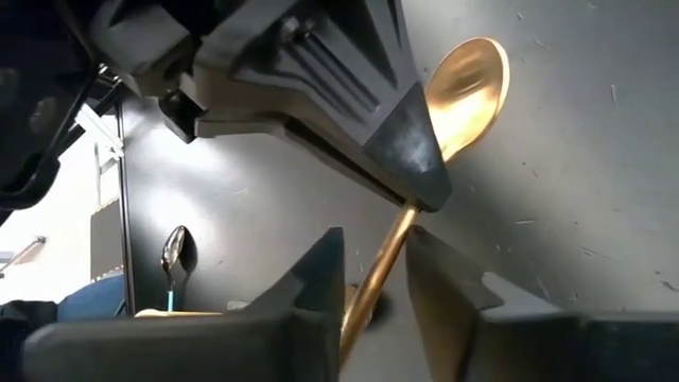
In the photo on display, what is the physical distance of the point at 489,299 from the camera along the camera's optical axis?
0.211ft

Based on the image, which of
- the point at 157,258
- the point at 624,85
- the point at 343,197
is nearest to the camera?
the point at 624,85

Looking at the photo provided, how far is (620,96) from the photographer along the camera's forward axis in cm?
21.5

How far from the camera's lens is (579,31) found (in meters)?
0.233

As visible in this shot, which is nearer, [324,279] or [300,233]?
[324,279]

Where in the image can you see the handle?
[370, 285]

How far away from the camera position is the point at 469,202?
9.85 inches

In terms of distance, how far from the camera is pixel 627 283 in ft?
0.646

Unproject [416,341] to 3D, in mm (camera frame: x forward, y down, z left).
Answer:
(251, 109, -56)

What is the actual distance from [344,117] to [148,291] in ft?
1.436

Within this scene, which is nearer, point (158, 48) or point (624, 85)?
point (158, 48)

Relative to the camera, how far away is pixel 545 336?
0.153 ft

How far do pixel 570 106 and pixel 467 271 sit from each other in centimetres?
21.0

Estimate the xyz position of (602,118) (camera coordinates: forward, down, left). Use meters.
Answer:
(0.218, -0.046, -0.167)

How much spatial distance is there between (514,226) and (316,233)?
16.1 centimetres

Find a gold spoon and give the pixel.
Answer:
(467, 80)

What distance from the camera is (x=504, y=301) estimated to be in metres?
0.064

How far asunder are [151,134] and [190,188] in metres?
0.132

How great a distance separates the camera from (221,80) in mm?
69
